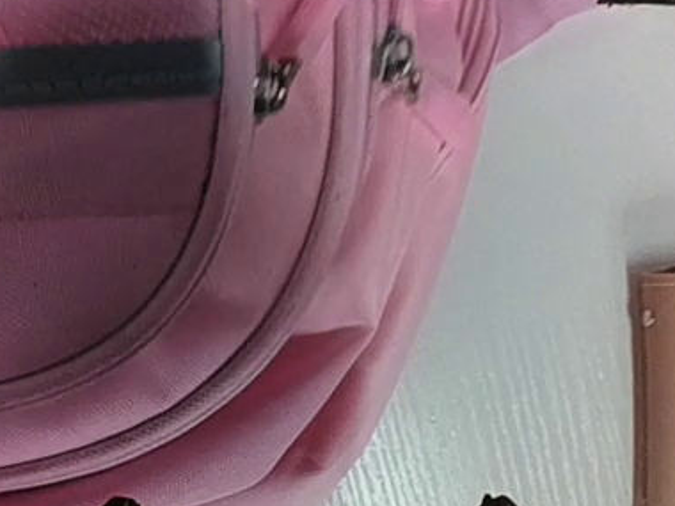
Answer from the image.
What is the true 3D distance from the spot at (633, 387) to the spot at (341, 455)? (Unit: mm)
121 millimeters
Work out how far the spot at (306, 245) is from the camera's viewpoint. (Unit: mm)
123 millimeters
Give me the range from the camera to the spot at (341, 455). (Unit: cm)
15.5 centimeters
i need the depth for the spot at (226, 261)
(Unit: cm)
12.1 centimeters
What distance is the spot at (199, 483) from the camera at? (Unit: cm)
13.0 centimeters
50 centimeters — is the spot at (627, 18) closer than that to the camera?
yes
